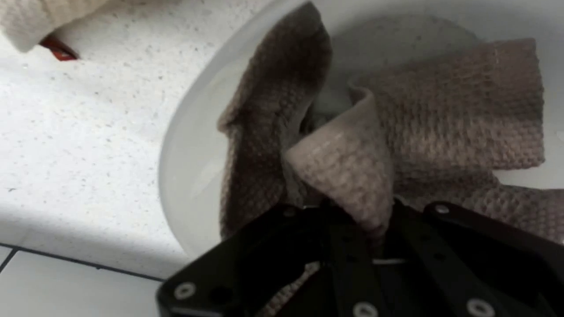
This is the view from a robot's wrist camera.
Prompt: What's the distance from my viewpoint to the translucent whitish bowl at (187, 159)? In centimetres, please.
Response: 21.9 cm

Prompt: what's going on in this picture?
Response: a black gripper is reaching into a whitish bowl holding grey-brown textured cloth, on a pale speckled surface with a bit of another cloth and something small and red at the top left.

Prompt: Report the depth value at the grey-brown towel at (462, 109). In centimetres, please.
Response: 13.6 cm

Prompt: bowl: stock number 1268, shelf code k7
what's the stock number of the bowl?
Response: the bowl's stock number is 1268.

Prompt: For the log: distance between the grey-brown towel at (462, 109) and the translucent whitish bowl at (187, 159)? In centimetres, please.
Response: 16.5 cm

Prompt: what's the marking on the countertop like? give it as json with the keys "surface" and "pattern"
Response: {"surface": "countertop", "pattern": "speckled"}

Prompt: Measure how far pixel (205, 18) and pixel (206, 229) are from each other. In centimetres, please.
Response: 17.9 cm

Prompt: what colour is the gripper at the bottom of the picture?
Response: the gripper is black.

